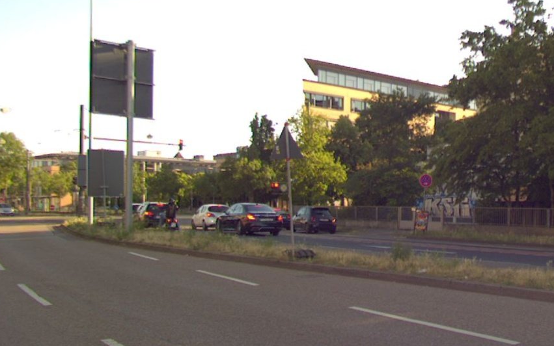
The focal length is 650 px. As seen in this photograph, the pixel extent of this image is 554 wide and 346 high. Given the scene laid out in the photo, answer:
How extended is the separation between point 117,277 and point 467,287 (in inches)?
277

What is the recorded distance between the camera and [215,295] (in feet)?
34.1

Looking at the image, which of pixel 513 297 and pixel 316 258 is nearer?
pixel 513 297

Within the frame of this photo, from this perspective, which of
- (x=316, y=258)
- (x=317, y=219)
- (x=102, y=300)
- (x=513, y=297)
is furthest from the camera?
(x=317, y=219)

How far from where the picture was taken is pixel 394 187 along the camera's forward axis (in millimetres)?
39095

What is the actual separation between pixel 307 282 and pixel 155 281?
2863 millimetres

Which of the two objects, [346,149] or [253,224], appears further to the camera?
[346,149]

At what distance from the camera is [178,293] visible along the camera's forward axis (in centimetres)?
1070

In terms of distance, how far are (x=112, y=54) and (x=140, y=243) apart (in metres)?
8.83

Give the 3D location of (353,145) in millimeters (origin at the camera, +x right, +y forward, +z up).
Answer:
(7437, 62405, 2611)

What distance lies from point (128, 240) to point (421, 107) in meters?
22.7

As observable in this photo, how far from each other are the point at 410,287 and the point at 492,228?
2176 centimetres

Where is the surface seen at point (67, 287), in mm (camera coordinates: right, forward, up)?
(-3527, 12086, -1936)

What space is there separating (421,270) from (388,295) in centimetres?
190

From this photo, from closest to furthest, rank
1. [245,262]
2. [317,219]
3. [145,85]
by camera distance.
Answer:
[245,262], [145,85], [317,219]

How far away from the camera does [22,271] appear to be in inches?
599

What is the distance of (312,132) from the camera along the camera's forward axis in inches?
2112

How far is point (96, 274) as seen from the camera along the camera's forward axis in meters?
13.9

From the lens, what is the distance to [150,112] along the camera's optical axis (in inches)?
1084

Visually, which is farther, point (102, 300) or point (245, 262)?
point (245, 262)

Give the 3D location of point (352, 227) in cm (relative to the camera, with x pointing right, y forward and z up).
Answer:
(497, 4225, -350)

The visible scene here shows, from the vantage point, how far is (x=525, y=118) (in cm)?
2808

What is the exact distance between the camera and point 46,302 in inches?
410
